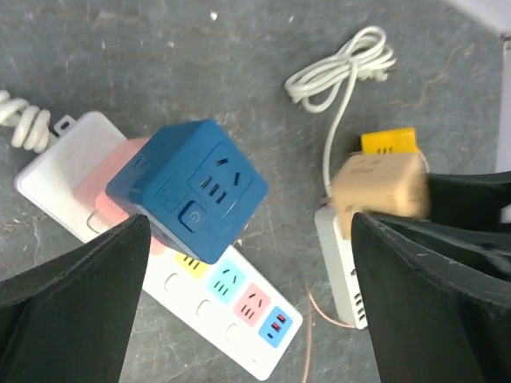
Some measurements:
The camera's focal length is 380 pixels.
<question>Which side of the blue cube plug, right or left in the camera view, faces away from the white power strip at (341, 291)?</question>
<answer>Left.</answer>
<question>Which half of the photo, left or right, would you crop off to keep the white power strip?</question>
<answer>Left.</answer>
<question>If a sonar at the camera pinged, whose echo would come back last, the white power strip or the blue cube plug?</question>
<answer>The white power strip.</answer>
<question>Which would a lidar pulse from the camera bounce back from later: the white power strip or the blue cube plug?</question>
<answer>The white power strip.</answer>
